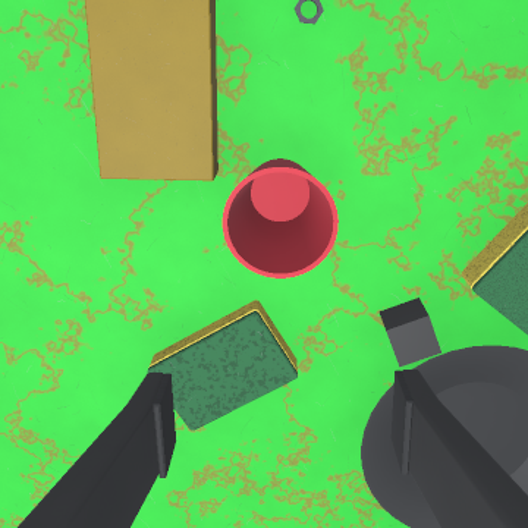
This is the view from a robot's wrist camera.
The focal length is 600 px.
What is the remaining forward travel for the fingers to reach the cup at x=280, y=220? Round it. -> It's 0.26 meters.
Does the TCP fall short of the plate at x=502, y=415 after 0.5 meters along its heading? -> No
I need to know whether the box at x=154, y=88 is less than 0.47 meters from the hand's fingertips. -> Yes
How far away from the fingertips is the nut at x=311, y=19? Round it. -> approx 0.28 meters
